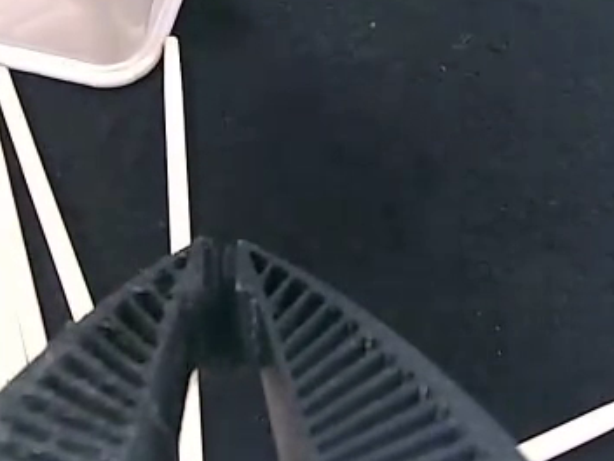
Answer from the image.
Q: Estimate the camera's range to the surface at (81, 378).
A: 10 centimetres
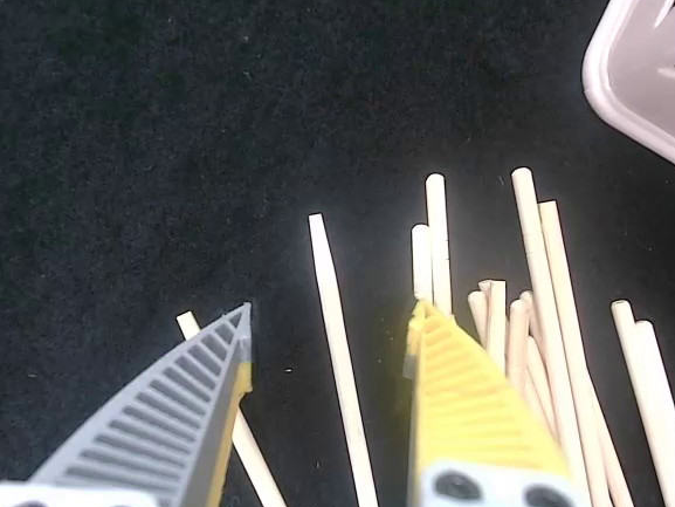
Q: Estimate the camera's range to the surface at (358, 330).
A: 16 centimetres
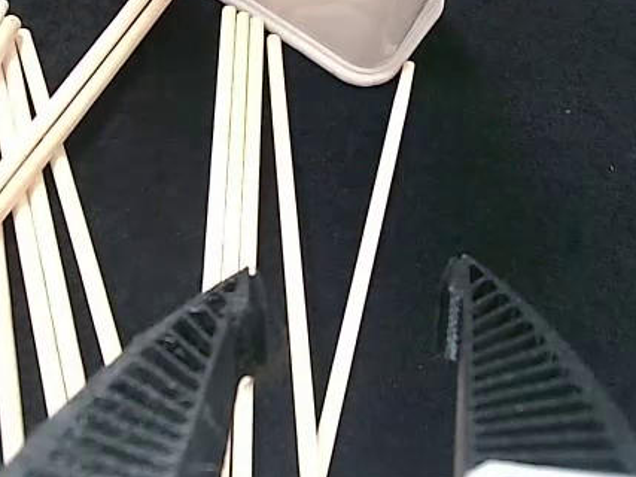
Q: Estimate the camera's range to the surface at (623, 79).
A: 27 centimetres
